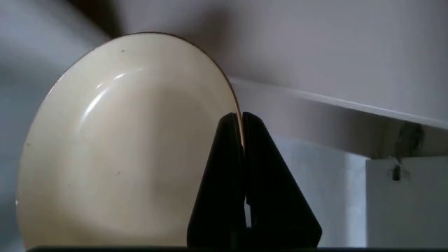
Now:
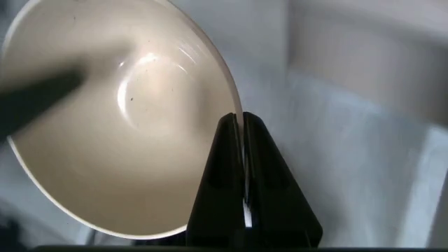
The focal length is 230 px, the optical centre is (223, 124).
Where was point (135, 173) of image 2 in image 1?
out of view
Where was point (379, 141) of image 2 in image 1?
[307, 174]
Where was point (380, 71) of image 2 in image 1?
[285, 111]
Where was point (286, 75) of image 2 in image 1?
hidden
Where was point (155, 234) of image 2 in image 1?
out of view
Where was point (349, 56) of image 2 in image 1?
[255, 100]
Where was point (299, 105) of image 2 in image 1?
hidden
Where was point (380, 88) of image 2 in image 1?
[288, 128]
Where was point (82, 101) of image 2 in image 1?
out of view
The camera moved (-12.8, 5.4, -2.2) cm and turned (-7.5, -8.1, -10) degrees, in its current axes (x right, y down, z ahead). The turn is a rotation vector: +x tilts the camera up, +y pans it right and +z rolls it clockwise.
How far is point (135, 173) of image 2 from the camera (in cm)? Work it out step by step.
Match in image 1: out of view, so can't triangulate
Depth by eye ≈ 17.7 cm
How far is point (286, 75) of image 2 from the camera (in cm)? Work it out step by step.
Match in image 1: hidden, so can't triangulate
Depth by eye ≈ 68.5 cm
